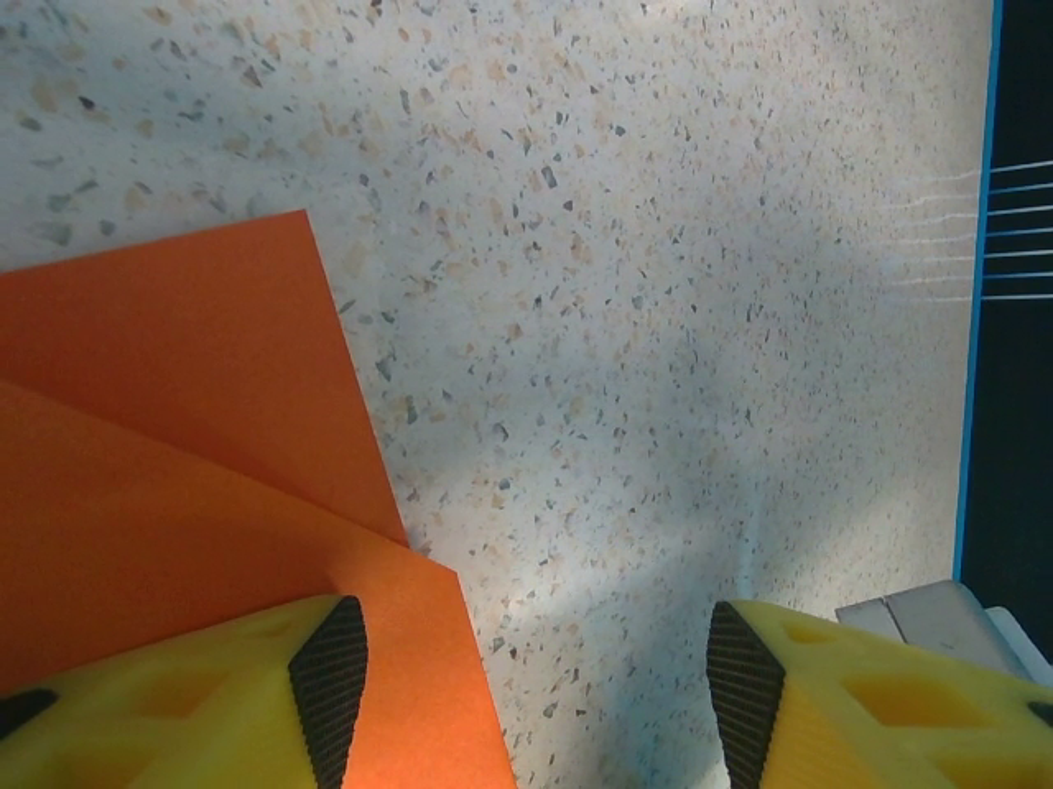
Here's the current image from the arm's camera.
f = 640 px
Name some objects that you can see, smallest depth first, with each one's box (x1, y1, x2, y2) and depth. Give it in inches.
1. orange paper sheet: [0, 215, 513, 789], 2.9 in
2. orange paper sheet: [0, 212, 408, 544], 3.2 in

